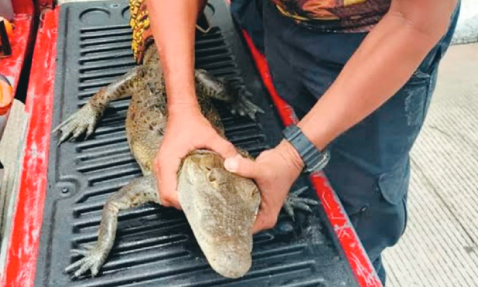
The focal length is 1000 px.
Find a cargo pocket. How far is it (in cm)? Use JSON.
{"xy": [395, 199], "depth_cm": 240.7}
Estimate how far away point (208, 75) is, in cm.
259.2
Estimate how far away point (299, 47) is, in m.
2.298
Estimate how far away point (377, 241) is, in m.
2.542
